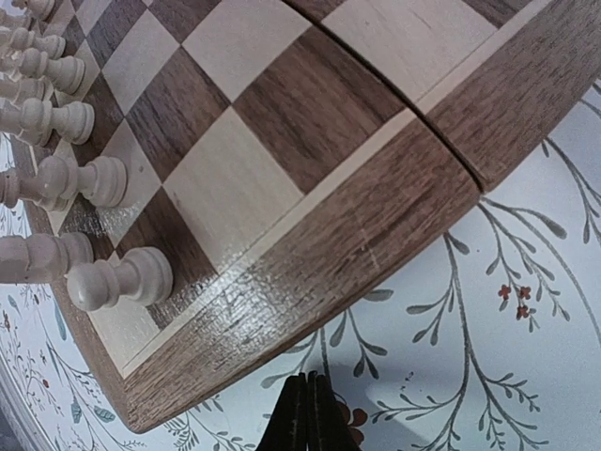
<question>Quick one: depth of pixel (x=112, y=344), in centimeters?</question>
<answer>Maybe 9.4 centimeters.</answer>
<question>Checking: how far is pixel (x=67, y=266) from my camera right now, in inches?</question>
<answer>Approximately 3.4 inches.</answer>
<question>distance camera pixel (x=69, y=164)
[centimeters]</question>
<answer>It's roughly 7.2 centimeters from the lens.</answer>
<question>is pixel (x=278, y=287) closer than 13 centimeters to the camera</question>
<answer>yes</answer>
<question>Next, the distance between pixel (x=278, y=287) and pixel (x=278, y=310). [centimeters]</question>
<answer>I'd say 0.5 centimeters.</answer>
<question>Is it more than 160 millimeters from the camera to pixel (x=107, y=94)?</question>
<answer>no</answer>
